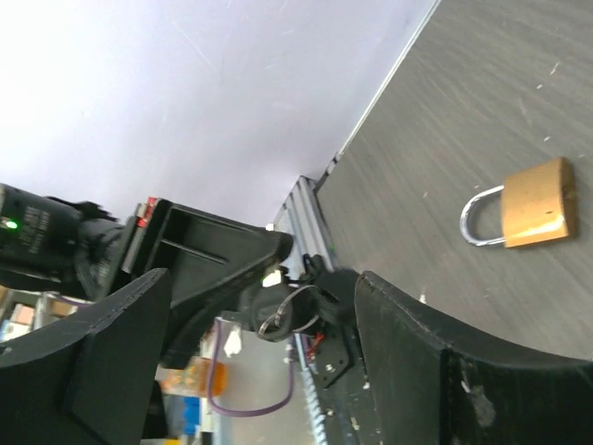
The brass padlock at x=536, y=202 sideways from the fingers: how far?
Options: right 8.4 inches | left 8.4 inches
right 8.4 inches
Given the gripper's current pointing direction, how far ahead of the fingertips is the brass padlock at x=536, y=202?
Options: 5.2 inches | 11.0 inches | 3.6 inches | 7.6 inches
5.2 inches
